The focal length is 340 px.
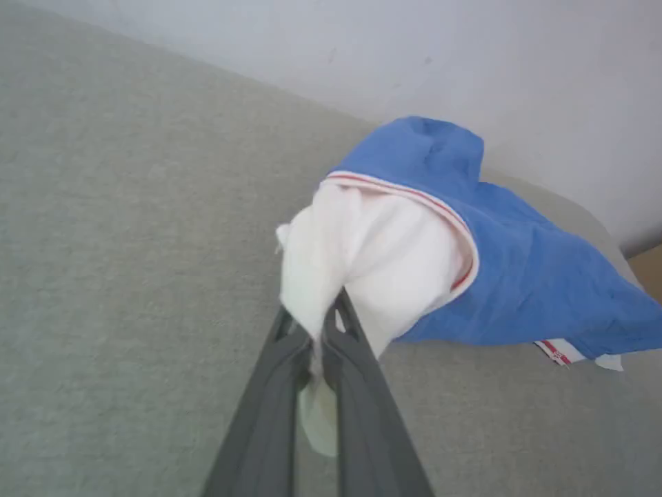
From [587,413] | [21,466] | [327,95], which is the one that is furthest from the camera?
[327,95]

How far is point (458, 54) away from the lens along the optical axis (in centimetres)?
45.2

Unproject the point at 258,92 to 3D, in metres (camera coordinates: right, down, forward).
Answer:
(-0.071, -0.150, 0.323)

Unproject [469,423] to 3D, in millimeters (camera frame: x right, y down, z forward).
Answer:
(93, 119, 232)

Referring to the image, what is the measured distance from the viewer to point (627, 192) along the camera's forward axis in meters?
0.748

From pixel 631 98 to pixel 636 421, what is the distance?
1.629 ft

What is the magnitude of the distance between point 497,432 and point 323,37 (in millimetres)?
450

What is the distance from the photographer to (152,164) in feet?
0.720

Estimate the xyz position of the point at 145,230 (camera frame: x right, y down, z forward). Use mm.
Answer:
(-107, -10, 194)

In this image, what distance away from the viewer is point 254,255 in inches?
8.52

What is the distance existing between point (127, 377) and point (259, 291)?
0.258 ft

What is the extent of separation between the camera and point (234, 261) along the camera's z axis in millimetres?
208

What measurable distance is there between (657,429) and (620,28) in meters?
0.491

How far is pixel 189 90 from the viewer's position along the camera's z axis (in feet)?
0.916

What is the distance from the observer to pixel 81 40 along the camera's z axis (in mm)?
262

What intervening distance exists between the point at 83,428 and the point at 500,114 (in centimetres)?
62.8

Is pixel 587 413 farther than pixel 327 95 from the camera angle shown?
No

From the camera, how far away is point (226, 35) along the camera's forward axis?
0.406 meters

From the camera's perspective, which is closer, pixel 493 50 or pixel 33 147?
pixel 33 147

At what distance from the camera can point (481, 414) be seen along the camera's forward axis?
0.788ft

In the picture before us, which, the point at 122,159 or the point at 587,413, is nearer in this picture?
the point at 122,159

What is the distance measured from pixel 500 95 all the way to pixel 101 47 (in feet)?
1.698

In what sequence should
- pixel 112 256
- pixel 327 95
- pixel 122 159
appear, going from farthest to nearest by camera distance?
pixel 327 95
pixel 122 159
pixel 112 256
